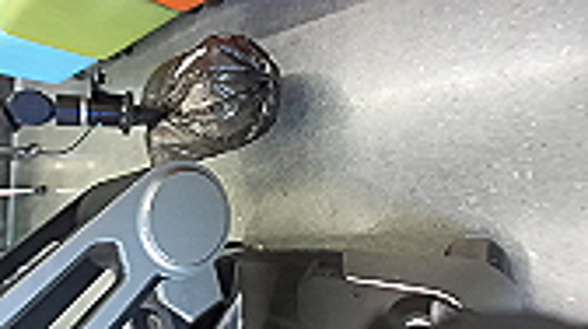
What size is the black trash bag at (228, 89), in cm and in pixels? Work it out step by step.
Real size ≈ 25.2 cm
Edge pixels: (165, 111), (278, 73)
Apparent size = √((278 − 165)² + (111 − 73)²) = 119 px
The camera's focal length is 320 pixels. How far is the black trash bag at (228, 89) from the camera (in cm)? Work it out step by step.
Distance = focal length × real size / apparent size = 320 × 25.2 / 119 = 67.8 cm
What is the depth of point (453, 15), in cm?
58.5
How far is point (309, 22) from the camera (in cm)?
77.6
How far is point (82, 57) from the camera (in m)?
1.30
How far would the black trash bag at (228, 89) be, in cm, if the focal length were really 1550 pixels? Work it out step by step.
Distance = focal length × real size / apparent size = 1550 × 25.2 / 119 = 328.2 cm
